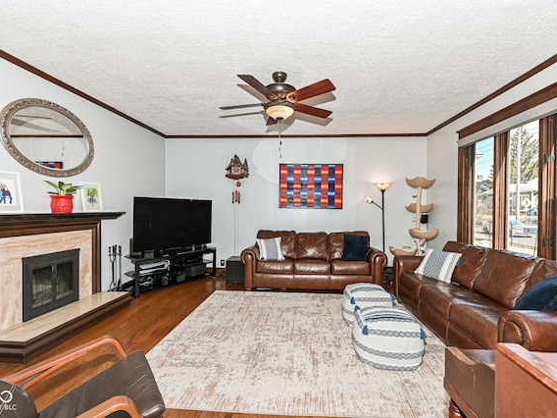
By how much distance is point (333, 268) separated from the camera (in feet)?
15.8

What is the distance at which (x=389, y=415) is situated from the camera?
1956mm

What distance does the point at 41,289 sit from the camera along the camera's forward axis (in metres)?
3.38

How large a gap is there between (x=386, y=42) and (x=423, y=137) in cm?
381

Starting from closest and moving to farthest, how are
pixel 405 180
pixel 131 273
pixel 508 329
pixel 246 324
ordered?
1. pixel 508 329
2. pixel 246 324
3. pixel 131 273
4. pixel 405 180

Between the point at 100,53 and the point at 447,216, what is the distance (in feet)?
17.1

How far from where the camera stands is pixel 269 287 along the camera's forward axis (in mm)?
5001

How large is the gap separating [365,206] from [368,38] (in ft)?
12.7

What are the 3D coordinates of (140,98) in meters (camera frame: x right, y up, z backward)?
(-1.80, 1.44, -4.10)

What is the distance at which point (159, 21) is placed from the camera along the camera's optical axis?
233 cm

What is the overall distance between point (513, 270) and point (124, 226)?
5.11 metres

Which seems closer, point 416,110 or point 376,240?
point 416,110

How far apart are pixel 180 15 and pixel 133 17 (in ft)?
1.16

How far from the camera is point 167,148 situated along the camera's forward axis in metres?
6.38

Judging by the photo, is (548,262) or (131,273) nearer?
(548,262)

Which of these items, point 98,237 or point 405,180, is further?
point 405,180

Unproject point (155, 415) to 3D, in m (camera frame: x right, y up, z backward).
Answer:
(-0.54, -0.91, -1.37)

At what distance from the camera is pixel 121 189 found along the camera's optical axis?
486 centimetres

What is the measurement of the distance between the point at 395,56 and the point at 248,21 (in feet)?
4.60

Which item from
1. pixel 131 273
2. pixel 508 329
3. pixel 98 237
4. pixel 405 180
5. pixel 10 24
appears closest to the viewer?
pixel 508 329

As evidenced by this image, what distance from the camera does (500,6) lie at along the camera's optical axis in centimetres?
209

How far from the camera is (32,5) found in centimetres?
220

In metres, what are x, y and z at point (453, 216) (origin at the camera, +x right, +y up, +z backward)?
(2.81, -0.12, -4.90)
